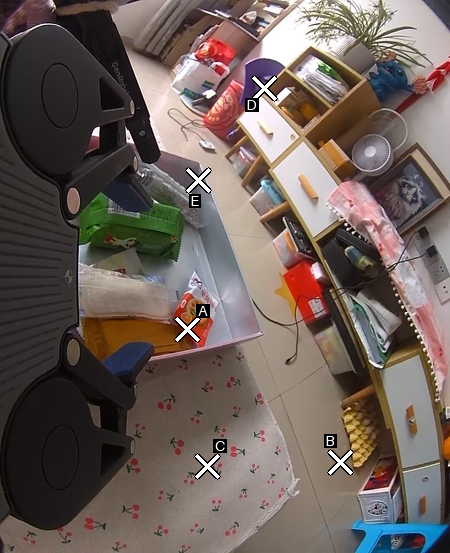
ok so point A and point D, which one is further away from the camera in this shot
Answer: Of the pair point A and point D, the one farther out is point D.
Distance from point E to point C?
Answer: The segment joining point C and point E has a length of 0.336 m.
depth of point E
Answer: From the lens, point E is about 0.333 m away.
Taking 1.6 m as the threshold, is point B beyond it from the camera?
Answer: no
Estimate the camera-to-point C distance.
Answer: Relative to the camera, point C sits at a depth of 0.191 m.
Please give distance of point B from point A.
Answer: The straight-line distance between point B and point A is 0.943 m.
